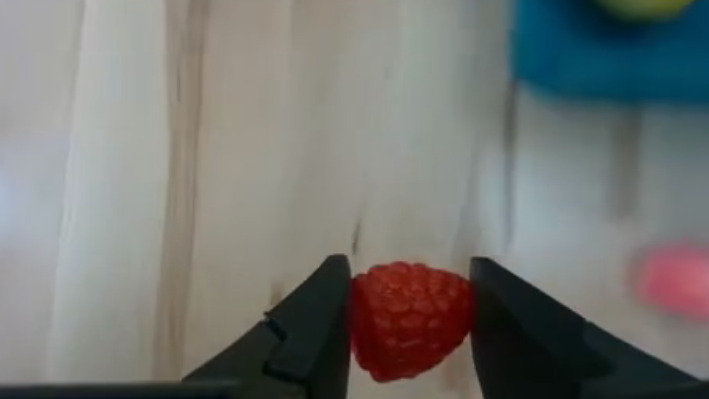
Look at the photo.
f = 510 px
> Estimate depth: the red raspberry seen at (x=407, y=318). Use cm. Round it.
10
> how far away is the surface at (x=265, y=215) from the camera in this shot
Use cm. Round it.
20
> Guess how far the surface at (x=518, y=130) is from the lens. Use cm. Round it.
19
